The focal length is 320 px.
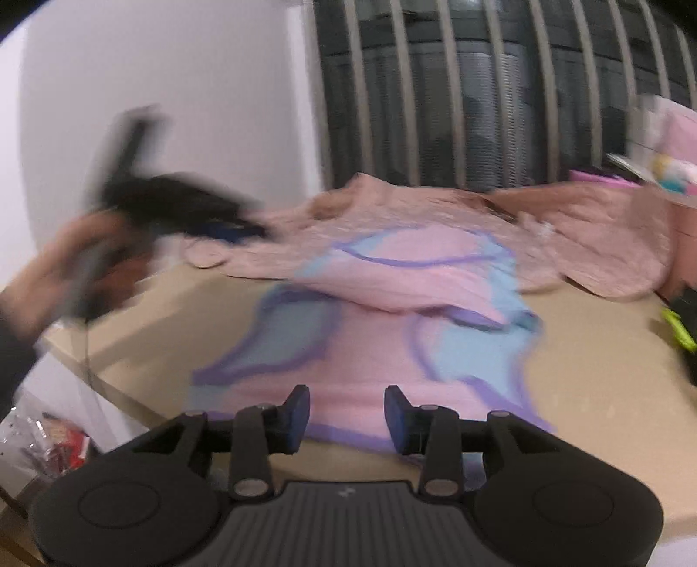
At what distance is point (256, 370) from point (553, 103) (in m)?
0.92

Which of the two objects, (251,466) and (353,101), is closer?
(251,466)

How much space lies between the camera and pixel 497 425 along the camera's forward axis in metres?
0.08

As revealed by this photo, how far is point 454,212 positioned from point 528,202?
191 mm

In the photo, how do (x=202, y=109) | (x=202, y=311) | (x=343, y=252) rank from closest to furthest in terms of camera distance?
(x=202, y=311) → (x=343, y=252) → (x=202, y=109)

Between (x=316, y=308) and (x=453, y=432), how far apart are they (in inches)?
11.10

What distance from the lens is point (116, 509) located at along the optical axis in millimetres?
40

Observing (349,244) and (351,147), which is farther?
(351,147)

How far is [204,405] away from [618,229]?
2.078 ft

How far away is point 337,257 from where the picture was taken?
19.12 inches

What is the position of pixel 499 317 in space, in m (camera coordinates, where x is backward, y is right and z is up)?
(-0.286, 0.144, -0.002)

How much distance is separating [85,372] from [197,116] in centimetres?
61.1

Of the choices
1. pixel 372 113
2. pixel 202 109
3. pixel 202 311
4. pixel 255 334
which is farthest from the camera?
pixel 372 113

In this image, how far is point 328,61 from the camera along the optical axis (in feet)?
2.69

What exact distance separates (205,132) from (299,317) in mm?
600

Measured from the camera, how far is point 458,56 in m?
0.68

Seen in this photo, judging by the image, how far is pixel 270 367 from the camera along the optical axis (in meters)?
0.26

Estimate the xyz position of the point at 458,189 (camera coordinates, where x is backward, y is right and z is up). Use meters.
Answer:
(-0.801, 0.297, 0.341)

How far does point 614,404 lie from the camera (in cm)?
17.6

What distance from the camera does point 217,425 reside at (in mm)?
83

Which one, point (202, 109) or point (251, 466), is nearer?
point (251, 466)

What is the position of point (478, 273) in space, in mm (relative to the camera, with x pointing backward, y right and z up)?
(-378, 161, 52)

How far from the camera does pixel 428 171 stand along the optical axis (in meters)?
0.87
